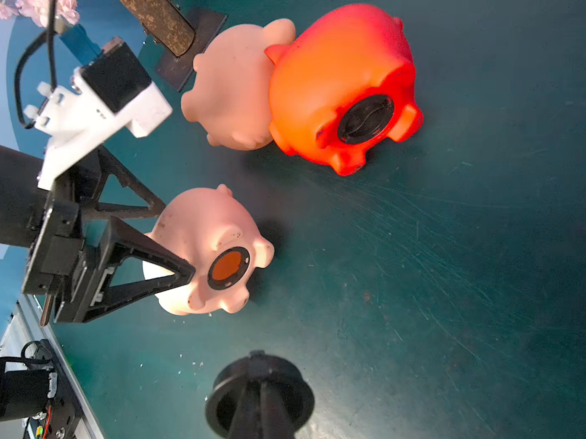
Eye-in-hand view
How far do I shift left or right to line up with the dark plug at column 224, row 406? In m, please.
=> 0.010 meters to the left
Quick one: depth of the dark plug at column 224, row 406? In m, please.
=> 0.099 meters
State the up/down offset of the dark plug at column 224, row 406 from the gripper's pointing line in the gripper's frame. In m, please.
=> 0.005 meters down
